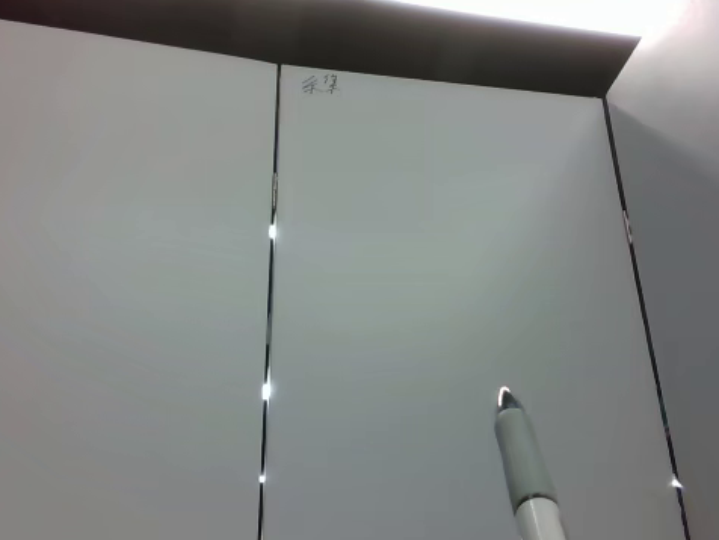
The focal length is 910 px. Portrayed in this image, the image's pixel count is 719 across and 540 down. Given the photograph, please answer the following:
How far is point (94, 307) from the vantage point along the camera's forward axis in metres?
0.88

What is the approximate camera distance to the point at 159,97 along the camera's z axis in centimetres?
100.7

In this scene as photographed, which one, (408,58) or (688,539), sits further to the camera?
(408,58)

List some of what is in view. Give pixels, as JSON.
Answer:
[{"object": "white pen", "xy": [535, 513]}]

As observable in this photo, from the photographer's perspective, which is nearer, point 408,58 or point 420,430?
point 420,430

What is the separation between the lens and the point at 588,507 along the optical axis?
87.2cm

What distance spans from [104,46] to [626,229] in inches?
24.42

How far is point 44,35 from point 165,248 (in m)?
0.29

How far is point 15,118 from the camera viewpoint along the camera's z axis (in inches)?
37.49

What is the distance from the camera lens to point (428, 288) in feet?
3.17

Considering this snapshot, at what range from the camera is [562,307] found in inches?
38.82

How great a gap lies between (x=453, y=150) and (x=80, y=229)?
0.42 meters

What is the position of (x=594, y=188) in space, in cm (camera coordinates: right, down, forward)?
(27.4, -9.5, 107.3)

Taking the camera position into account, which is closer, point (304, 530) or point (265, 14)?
point (304, 530)

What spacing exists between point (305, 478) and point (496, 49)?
2636mm

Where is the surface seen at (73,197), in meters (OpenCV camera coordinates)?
(-0.287, -0.073, 0.926)

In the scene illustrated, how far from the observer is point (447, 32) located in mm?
3169

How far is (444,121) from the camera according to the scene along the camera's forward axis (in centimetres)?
107.5
